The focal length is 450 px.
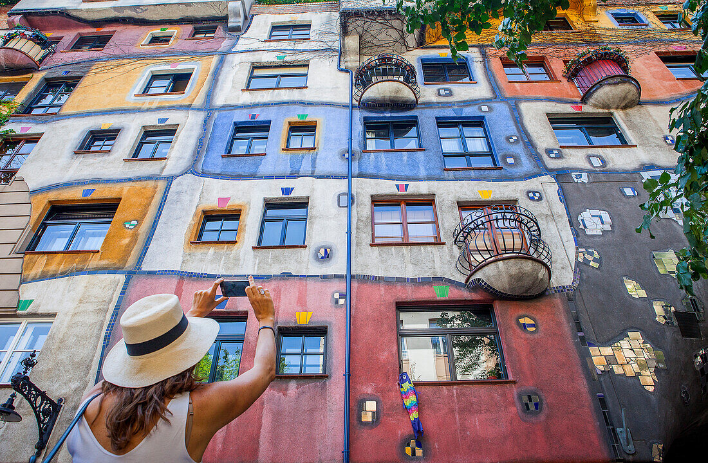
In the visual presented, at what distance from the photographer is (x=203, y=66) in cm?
1349

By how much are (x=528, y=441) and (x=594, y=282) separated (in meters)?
3.15

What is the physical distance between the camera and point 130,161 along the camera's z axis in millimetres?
10469

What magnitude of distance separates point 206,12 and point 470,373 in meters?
14.9

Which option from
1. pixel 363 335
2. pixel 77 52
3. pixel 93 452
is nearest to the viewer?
pixel 93 452

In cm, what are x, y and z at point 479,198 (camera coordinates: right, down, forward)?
(261, -69, 927)

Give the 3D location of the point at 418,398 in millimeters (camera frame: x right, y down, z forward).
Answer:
(958, 2474, 6594)

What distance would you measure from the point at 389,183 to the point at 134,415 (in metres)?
7.84

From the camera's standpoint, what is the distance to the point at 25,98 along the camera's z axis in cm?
1273

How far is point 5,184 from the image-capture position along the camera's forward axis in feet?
32.9

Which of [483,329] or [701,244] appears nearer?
[701,244]

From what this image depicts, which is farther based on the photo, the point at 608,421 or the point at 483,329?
the point at 483,329

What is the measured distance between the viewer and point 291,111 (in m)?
11.7

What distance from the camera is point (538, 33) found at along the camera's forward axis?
14.1 metres

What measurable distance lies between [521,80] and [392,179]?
19.3 feet

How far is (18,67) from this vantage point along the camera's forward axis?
13695 millimetres

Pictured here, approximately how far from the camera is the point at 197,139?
11.0 metres

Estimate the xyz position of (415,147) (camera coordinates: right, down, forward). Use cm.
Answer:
(150, -204, 1084)

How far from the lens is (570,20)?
576 inches

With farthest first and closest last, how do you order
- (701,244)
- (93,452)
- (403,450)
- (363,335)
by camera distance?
(363,335) → (403,450) → (701,244) → (93,452)

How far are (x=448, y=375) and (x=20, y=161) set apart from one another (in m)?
11.4

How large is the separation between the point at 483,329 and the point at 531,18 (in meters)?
5.54

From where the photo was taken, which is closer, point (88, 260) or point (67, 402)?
point (67, 402)
